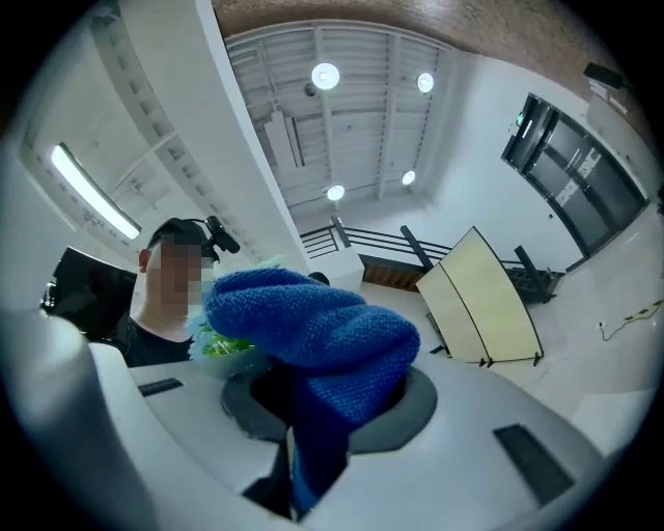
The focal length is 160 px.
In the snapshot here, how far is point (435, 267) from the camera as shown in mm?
2429

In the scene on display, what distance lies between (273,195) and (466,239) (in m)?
2.354

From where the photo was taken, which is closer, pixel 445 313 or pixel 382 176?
pixel 445 313

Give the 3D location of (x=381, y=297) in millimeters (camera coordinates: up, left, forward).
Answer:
(-1034, -1404, 4380)

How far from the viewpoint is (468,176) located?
139.49 inches

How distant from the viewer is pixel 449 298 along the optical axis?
222.8 cm

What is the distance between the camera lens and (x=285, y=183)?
4.635 meters

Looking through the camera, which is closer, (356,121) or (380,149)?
(356,121)

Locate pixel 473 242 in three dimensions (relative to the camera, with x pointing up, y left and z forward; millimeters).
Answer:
(247, -1789, 1593)

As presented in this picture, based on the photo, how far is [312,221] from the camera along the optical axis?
18.939 feet

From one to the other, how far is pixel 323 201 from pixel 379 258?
11.087 feet

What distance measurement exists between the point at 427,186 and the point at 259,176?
6.478 meters

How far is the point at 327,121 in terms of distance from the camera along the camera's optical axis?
323.7cm

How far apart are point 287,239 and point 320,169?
12.747 ft

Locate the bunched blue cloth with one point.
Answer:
(310,326)

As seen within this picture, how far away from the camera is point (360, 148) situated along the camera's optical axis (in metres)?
4.332

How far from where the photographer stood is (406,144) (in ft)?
14.626

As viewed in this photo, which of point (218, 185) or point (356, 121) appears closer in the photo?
point (218, 185)
